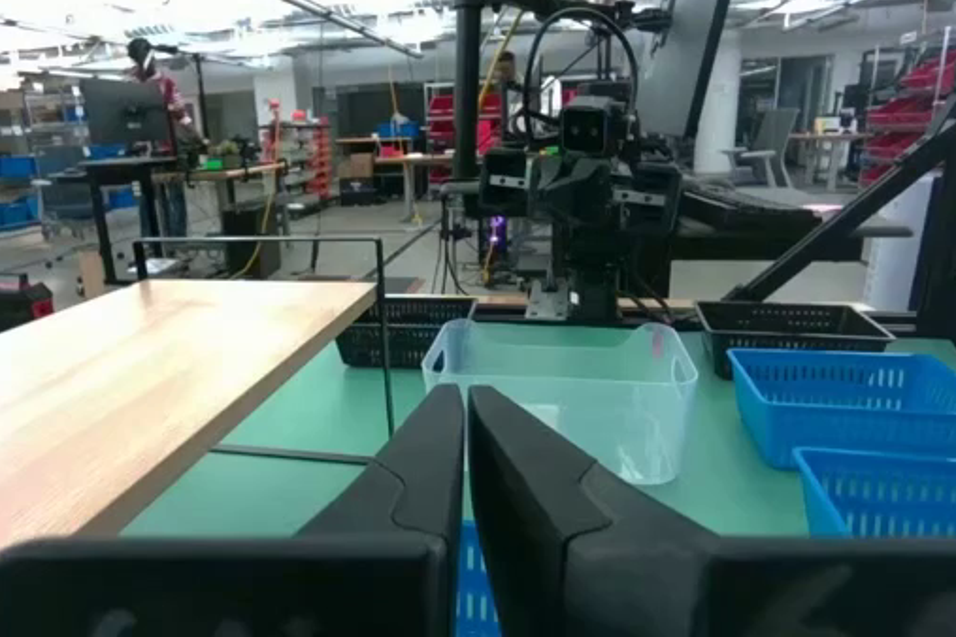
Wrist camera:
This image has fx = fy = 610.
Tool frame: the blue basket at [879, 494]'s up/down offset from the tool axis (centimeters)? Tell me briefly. Roughly 16.7 centimeters down.
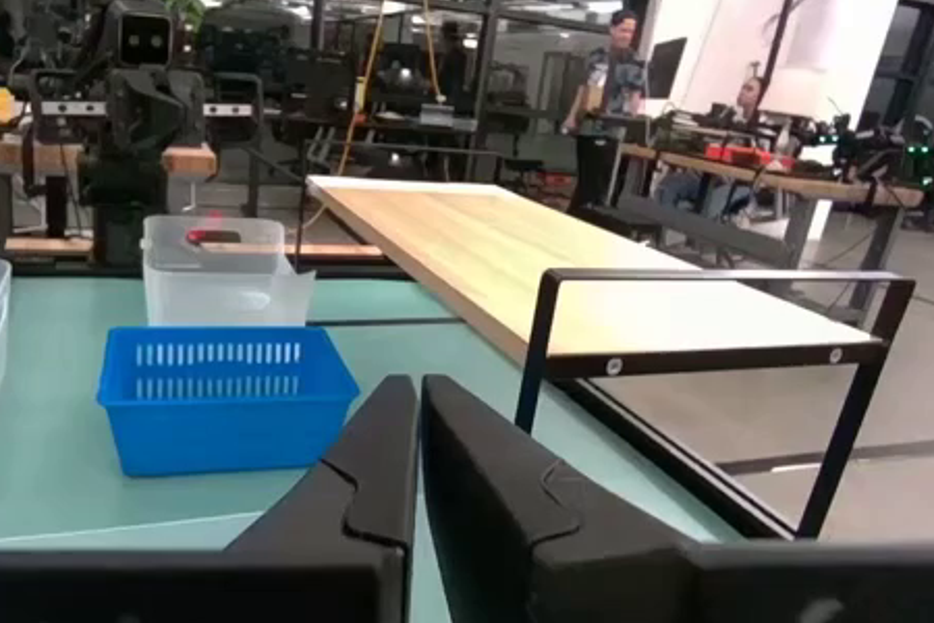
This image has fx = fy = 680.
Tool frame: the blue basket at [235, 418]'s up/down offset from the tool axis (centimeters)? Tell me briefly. Roughly 15.0 centimeters down.
